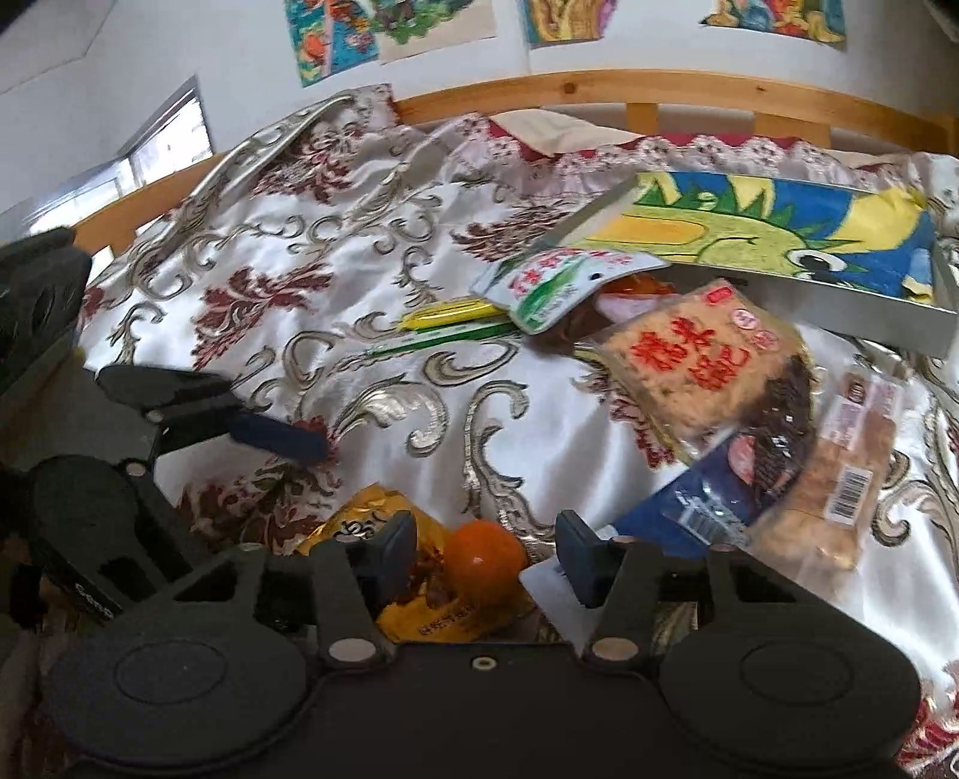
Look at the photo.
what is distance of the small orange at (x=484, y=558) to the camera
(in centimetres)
15.7 cm
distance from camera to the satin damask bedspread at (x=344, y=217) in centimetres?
54.6 cm
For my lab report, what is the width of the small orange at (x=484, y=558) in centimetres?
3.2 cm
